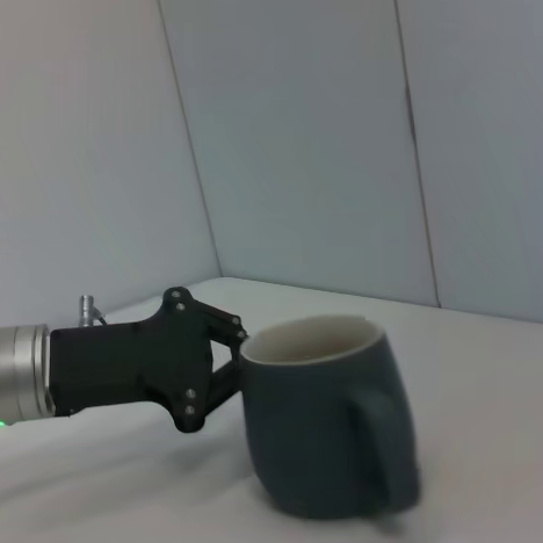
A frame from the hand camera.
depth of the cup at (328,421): 0.355 m.
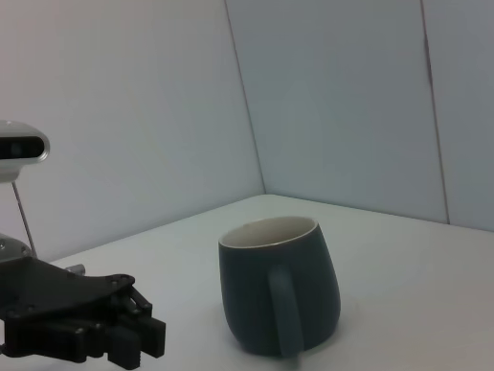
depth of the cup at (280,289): 0.410 m.
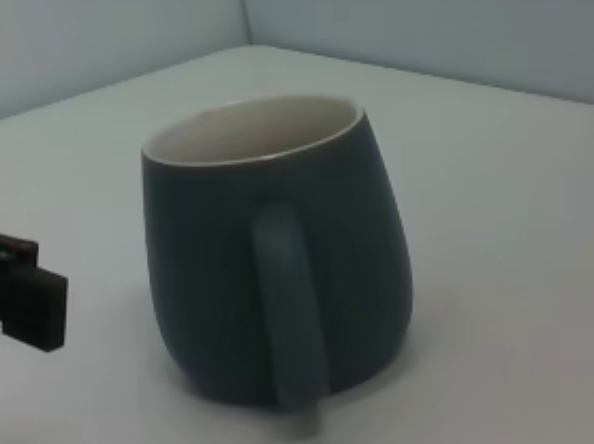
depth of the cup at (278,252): 0.408 m.
